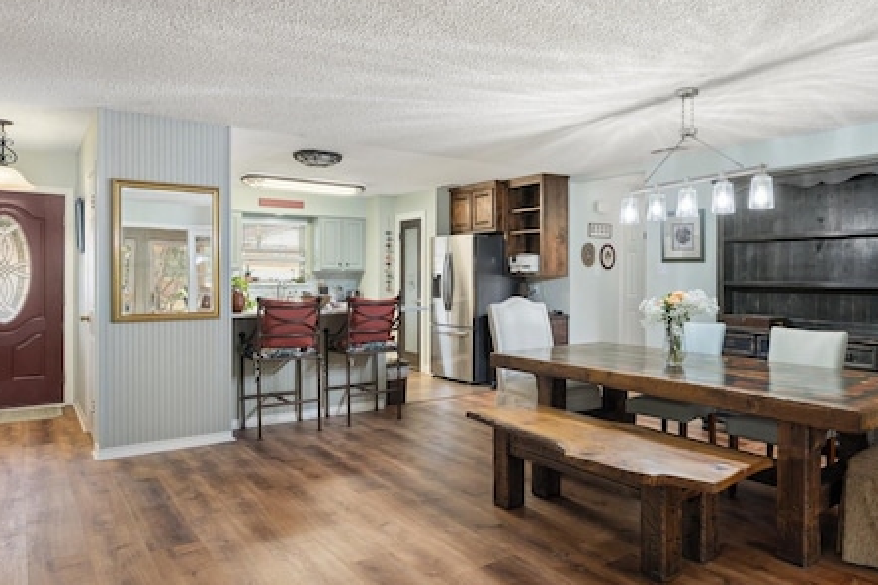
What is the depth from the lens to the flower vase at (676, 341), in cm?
350.0
